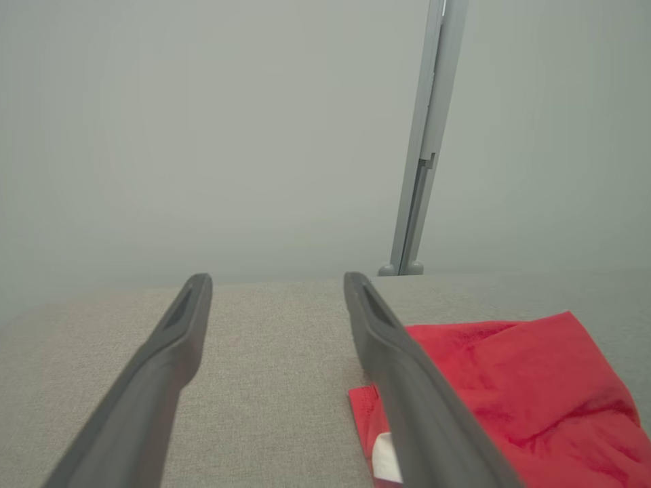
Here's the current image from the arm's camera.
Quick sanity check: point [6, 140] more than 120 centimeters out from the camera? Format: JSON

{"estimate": false}

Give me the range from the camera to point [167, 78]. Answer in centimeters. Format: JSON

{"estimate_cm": 57.8}

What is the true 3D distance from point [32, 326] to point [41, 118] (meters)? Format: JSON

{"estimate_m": 0.414}

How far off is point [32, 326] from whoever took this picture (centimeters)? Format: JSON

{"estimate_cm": 35.8}

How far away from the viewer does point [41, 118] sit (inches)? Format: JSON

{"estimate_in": 21.3}

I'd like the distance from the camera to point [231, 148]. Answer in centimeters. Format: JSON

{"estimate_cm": 64.8}

